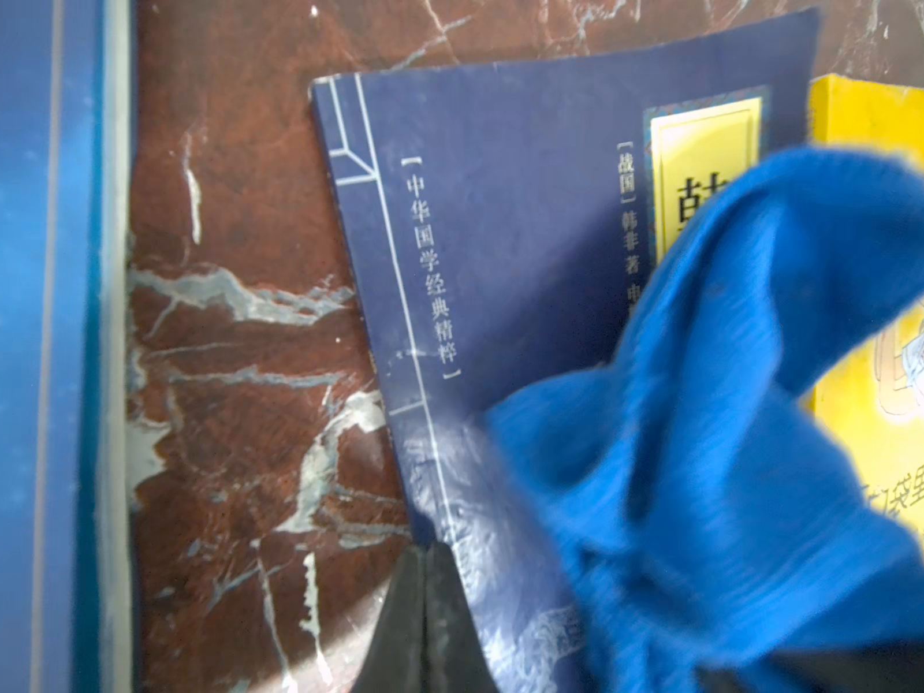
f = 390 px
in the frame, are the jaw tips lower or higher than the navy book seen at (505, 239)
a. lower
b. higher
a
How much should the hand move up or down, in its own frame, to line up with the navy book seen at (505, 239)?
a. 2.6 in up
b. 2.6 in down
a
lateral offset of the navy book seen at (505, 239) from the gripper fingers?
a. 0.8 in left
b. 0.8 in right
b
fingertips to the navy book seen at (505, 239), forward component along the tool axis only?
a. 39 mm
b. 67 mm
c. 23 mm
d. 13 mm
a
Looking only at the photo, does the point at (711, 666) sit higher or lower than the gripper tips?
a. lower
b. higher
a
